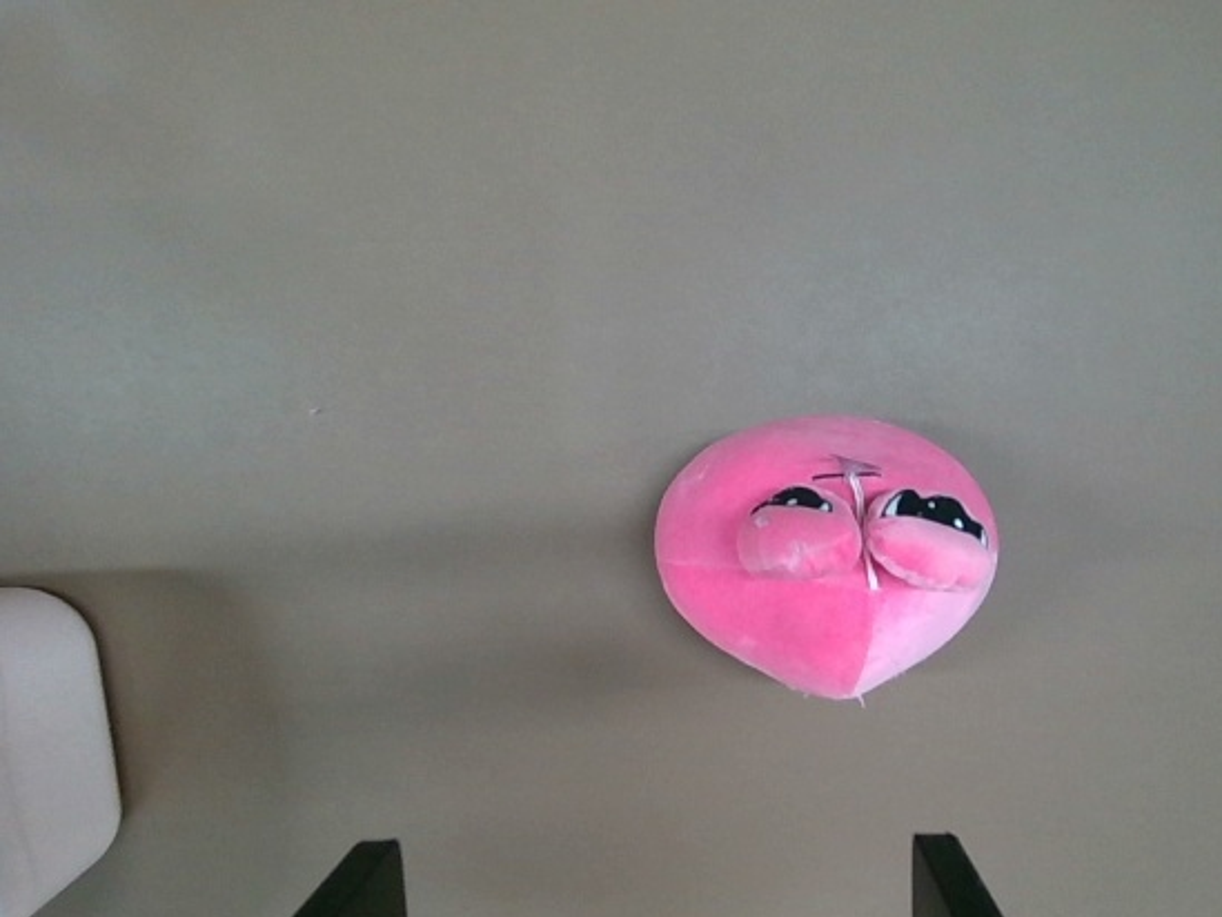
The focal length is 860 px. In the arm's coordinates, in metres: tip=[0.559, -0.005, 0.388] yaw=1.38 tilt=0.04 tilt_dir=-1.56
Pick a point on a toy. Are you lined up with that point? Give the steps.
Toy: at (829, 544)
Going straight down, the gripper lands at: (715, 586)
Error right in the picture: about 0.050 m
Error up in the picture: about 0.033 m
Picture right, in the arm's axes = (cos(yaw), sin(yaw)) = (cos(1.38), sin(1.38)) = (0.190, 0.982)
Picture up, in the arm's axes = (-sin(yaw), cos(yaw)) = (-0.982, 0.190)
Move = error right * picture right + error up * picture up = 0.050 * (0.190, 0.982) + 0.033 * (-0.982, 0.190) = (-0.023, 0.055) m
Target = tip + move = (0.559, -0.005) + (-0.023, 0.055) = (0.536, 0.050) m
Distance to move = sqrt((-0.023)^2 + 0.055^2) = 0.060 m
Lined up (within 0.02 m)? 0.060 >= 0.02, so no
